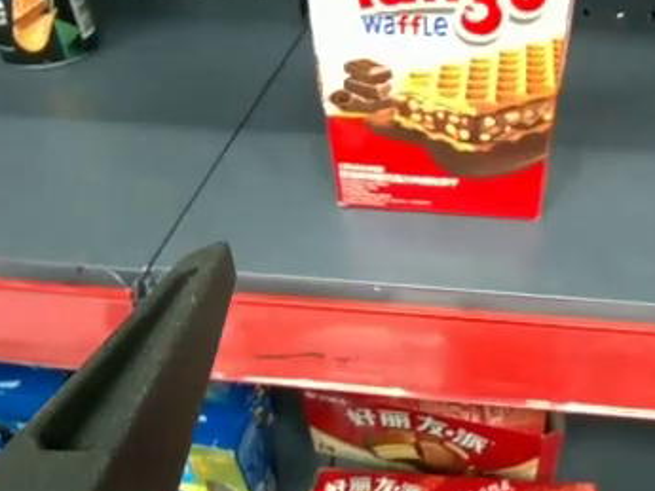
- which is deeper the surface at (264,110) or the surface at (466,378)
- the surface at (264,110)
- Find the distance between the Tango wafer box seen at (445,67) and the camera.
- 0.254 m
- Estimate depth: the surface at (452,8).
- 0.239 m
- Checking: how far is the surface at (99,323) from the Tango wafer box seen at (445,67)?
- 0.187 m
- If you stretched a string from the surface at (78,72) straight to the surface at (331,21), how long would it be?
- 0.268 m
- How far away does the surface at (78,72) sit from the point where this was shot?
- 0.461 m
